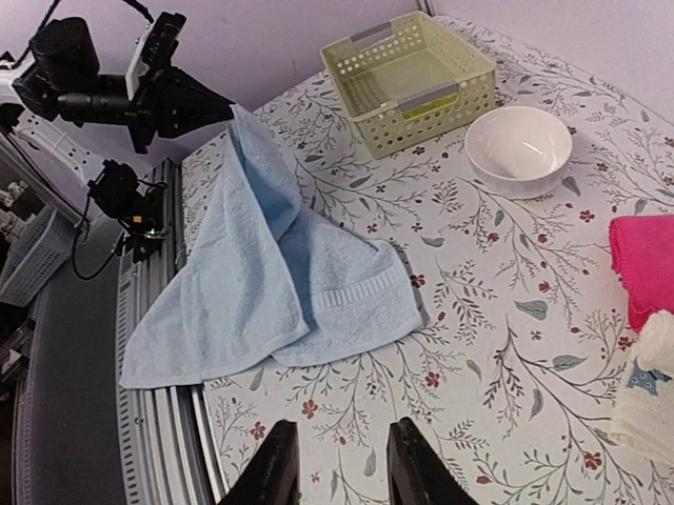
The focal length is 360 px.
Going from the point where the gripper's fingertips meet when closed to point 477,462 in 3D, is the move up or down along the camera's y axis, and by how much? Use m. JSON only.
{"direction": "down", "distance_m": 0.122}

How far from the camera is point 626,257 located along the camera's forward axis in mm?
247

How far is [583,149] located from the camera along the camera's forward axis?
36.1 centimetres

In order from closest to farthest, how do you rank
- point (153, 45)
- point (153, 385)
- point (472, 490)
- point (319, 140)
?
point (472, 490) < point (153, 45) < point (153, 385) < point (319, 140)

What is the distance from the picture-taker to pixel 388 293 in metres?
0.355

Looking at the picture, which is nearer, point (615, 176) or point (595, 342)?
point (595, 342)

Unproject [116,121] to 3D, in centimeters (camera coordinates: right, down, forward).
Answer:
(-23.6, -13.7, 31.5)

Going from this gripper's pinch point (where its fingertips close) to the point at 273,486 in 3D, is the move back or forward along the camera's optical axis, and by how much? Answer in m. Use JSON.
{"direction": "back", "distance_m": 0.028}

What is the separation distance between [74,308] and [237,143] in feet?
1.842

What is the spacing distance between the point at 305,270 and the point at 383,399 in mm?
177

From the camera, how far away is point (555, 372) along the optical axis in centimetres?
25.7

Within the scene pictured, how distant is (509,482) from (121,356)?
533 millimetres

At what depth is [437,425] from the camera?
0.275 meters

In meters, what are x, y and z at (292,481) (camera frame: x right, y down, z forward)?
(-0.013, 0.066, 0.087)

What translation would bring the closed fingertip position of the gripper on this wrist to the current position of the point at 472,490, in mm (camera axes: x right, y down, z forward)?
(107, 143, 139)

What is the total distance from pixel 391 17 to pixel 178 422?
2.989 feet

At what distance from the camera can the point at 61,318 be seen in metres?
0.613

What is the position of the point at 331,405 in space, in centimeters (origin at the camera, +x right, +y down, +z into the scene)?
(-0.7, 14.9, 32.2)

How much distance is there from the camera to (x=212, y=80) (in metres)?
0.706

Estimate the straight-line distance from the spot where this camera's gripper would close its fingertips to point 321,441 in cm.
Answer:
24.7

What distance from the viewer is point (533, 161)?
14.06 inches

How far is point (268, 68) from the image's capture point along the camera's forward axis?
2.413ft

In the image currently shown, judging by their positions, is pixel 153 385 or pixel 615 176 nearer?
pixel 615 176

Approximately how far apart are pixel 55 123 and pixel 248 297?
465 mm

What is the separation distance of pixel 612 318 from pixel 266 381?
351 millimetres

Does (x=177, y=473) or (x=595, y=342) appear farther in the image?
(x=177, y=473)

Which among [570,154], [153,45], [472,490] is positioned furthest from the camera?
[570,154]
